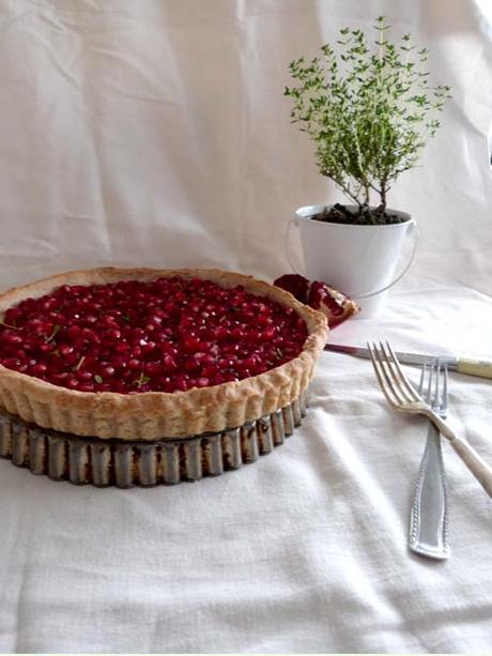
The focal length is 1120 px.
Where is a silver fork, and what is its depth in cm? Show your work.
Pixel: (432, 475)
Opposite edges: (428, 557), (436, 362)
Size in pixels = √((436 − 428)² + (557 − 362)²) = 195 px
Real size ≈ 13.4 cm
Depth = focal length × real size ÷ size in pixels = 1120 × 13.4 ÷ 195 = 77.0 cm
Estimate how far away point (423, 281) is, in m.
1.186
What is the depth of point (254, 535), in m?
0.749
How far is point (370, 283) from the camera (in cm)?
104.9
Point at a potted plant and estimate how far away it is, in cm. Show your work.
Pixel: (362, 153)
Opposite edges: (362, 316), (381, 16)
Size in pixels = √((381 − 362)² + (316 − 16)²) = 301 px
Real size ≈ 27.9 cm
Depth = focal length × real size ÷ size in pixels = 1120 × 27.9 ÷ 301 = 103.8 cm
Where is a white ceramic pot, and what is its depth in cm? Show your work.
Pixel: (355, 255)
Opposite edges: (290, 224), (405, 272)
Size in pixels = √((405 − 290)² + (272 − 224)²) = 125 px
Real size ≈ 11.6 cm
Depth = focal length × real size ÷ size in pixels = 1120 × 11.6 ÷ 125 = 103.9 cm
